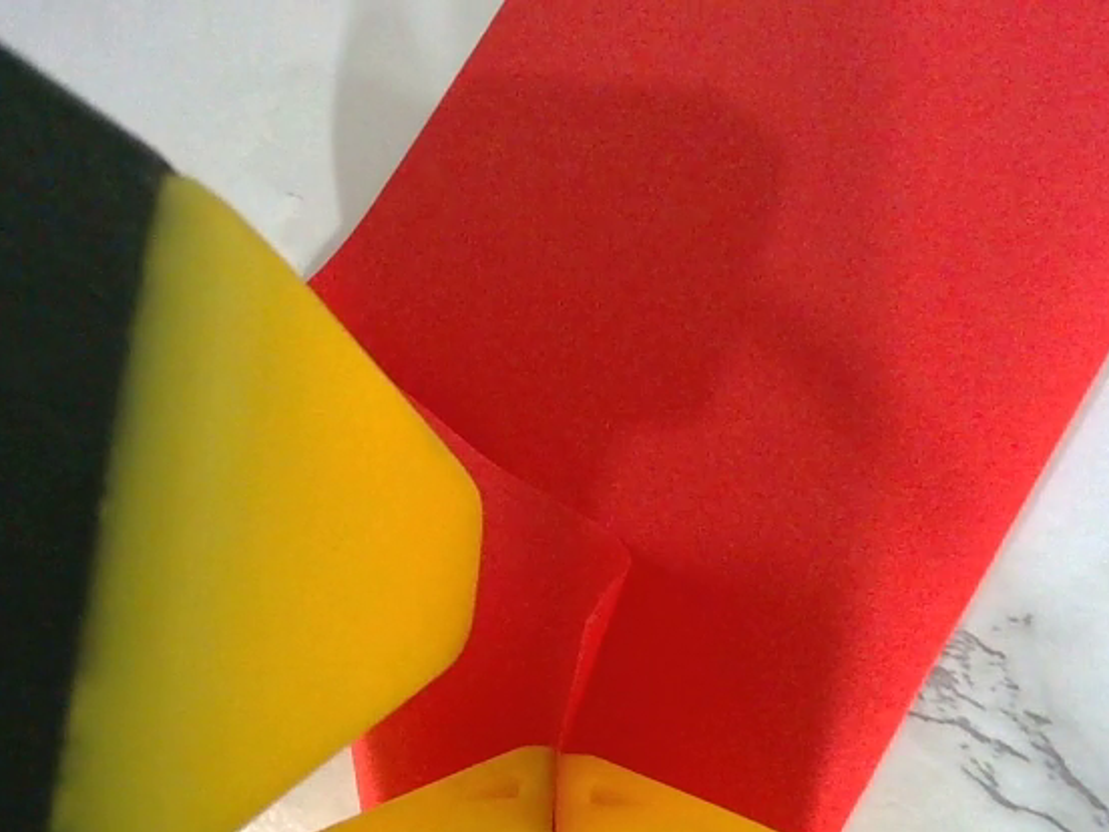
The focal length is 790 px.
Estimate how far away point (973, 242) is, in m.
0.10
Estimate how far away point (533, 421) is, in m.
0.11
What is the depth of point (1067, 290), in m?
0.09
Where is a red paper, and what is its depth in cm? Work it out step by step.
Location: (774, 282)
Edges: (432, 123), (1041, 467)
Span in the image = √((1041 − 432)² + (467 − 123)²) = 699 px
Actual span ≈ 9.6 cm
Depth = focal length × actual span ÷ span in the image = 790 × 9.6 ÷ 699 = 10.8 cm
